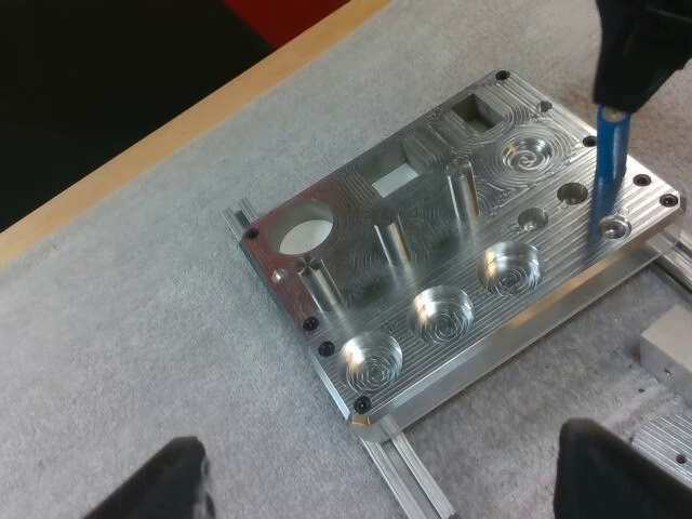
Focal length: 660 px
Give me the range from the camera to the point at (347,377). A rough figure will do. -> 39 centimeters
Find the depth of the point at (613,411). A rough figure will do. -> 40 centimeters
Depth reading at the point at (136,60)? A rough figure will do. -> 91 centimeters
